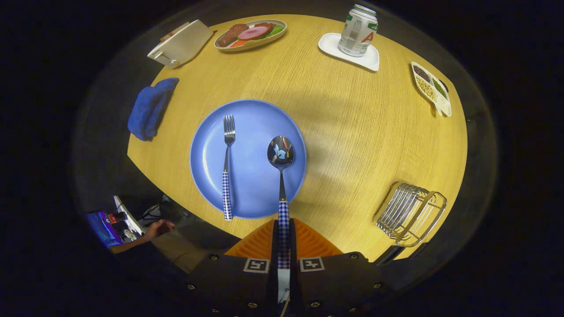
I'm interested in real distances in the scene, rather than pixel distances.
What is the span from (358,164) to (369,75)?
0.690 feet

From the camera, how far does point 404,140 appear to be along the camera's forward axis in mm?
194

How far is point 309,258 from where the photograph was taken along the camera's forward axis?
66mm

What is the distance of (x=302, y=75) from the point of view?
0.214 metres

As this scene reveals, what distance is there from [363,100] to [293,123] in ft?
0.469

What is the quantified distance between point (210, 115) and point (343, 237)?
341mm

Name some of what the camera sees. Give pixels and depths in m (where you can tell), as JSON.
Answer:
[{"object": "wooden table", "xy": [352, 132], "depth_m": 0.208}, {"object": "fork", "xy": [227, 191], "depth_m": 0.201}, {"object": "spoon", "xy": [281, 176], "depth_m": 0.193}, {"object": "blue plate", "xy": [251, 194], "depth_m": 0.217}, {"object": "wire holder", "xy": [410, 213]}]

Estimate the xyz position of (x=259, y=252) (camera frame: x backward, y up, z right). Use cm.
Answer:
(-8.0, -7.5, -1.9)

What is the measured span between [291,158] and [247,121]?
0.099 metres

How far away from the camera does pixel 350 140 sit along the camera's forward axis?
0.209 m

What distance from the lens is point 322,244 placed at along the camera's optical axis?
0.089 m

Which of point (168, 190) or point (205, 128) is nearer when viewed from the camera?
point (205, 128)

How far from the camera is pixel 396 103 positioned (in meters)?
0.192

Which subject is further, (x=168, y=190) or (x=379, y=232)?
(x=168, y=190)

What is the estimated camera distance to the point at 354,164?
20.9 cm

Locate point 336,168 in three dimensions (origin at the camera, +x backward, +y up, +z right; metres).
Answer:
(-0.213, -0.013, 0.079)

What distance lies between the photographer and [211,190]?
0.219 meters

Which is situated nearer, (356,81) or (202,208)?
(356,81)
